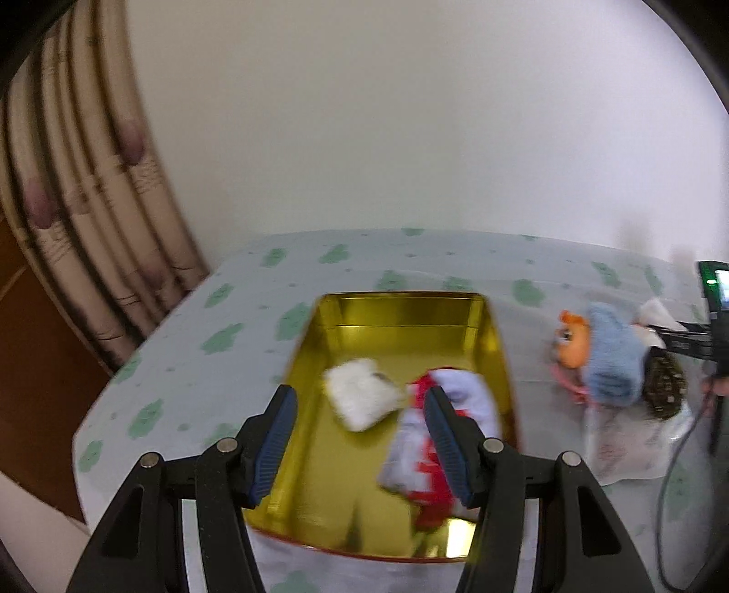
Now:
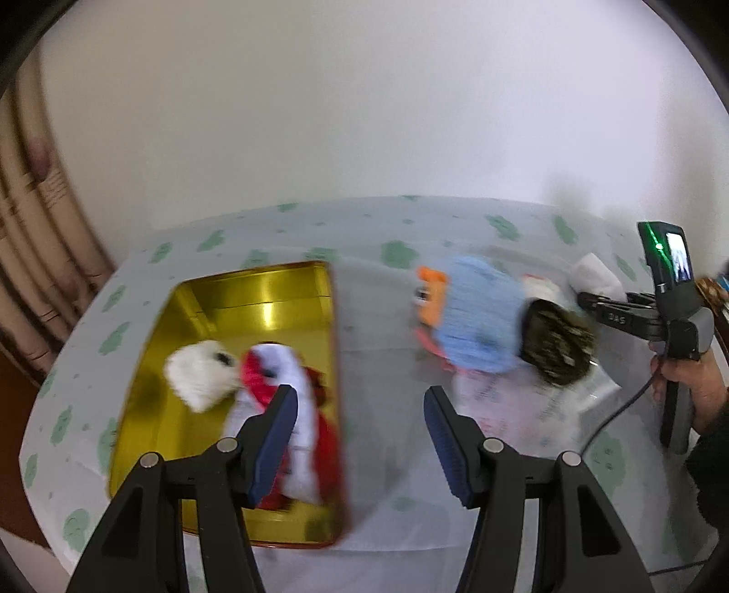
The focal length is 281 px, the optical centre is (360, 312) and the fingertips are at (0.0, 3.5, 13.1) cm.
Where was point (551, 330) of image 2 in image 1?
[663, 373]
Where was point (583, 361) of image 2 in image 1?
[679, 399]
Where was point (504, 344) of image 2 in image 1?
[633, 383]
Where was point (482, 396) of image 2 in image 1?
[606, 427]
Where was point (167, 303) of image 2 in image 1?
[313, 314]
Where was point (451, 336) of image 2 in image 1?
[596, 374]
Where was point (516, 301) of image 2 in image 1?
[641, 347]
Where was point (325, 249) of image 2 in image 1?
[460, 279]
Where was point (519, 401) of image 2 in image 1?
[632, 431]
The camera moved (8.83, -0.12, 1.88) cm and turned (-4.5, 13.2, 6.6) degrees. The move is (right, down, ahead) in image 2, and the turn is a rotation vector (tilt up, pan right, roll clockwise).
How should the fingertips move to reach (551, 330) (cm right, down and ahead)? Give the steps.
Same point in image 1: (663, 373)
Lens distortion: too large to triangulate
Estimated depth ≈ 15.8 cm
Right of the camera ≈ 13.0 cm
Down from the camera ≈ 1.2 cm
From the fingertips = (right, down, depth) − fingertips = (13.0, 1.2, 15.8) − (0.0, 3.5, 13.1) = (13.0, -2.3, 2.7) cm
Would closing now pinch that exact spot? no
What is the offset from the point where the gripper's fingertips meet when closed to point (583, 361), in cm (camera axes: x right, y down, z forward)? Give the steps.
Same point in image 1: (679, 399)
Lens distortion: too large to triangulate
Estimated depth ≈ 15.5 cm
Right of the camera ≈ 16.3 cm
Down from the camera ≈ 3.5 cm
From the fingertips = (right, down, depth) − fingertips = (16.3, 3.5, 15.5) − (0.0, 3.5, 13.1) = (16.3, 0.0, 2.4) cm
Would closing now pinch that exact spot? no
